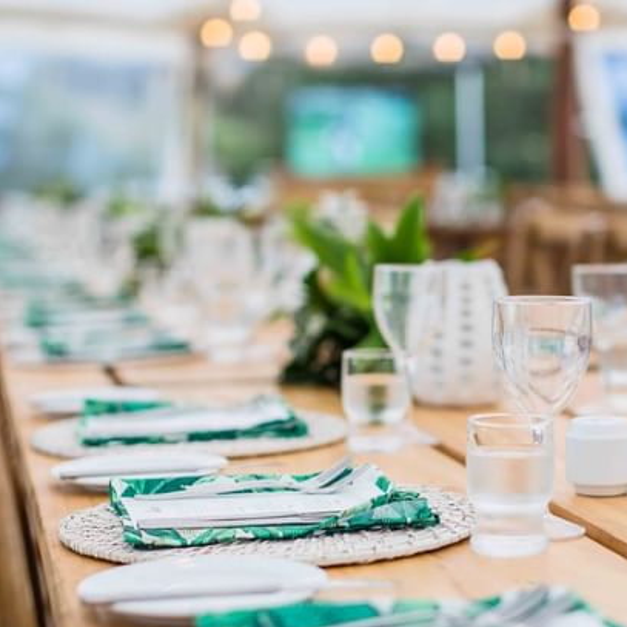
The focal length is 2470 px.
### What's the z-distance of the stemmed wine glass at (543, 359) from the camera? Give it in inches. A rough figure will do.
77 in.

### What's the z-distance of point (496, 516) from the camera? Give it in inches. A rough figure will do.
72 in.

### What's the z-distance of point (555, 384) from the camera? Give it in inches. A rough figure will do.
77 in.

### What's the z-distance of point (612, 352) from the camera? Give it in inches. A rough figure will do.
105 in.

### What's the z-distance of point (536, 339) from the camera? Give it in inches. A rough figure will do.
77 in.

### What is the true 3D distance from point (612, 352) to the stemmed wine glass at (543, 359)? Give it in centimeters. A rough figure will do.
72 cm.

